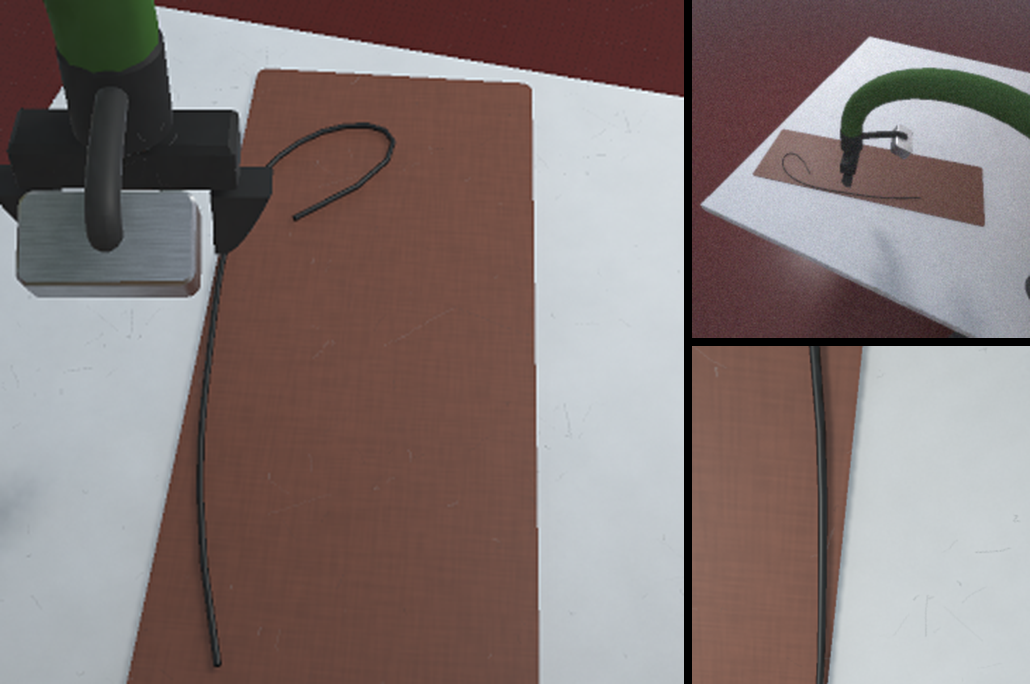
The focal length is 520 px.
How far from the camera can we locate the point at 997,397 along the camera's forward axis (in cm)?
21.1

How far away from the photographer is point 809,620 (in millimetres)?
245

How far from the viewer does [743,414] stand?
208 mm

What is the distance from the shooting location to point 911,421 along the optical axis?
0.700ft

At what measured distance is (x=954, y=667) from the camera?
0.26 metres

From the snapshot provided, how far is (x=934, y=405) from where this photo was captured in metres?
0.21

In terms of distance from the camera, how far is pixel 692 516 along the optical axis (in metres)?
0.22
